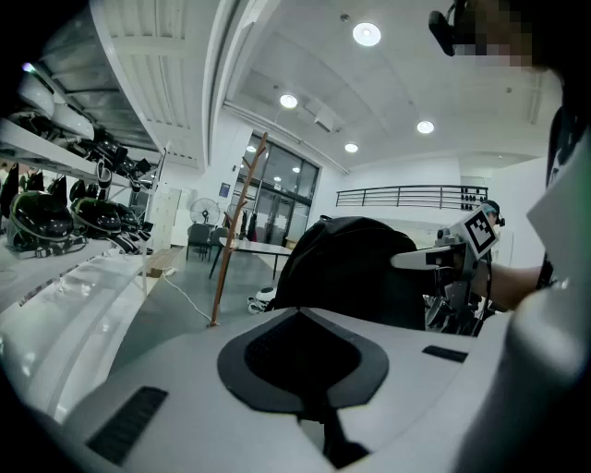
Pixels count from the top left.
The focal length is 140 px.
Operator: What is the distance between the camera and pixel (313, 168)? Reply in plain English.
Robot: 6.19 m from the camera.
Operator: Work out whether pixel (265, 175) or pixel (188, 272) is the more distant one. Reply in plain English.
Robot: Farther: pixel (265, 175)
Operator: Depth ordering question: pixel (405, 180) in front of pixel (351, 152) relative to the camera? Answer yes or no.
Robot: Yes
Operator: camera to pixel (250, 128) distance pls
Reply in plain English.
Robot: The depth is 4.12 m.
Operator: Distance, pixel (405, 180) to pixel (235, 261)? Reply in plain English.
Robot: I'd say 6.21 m.
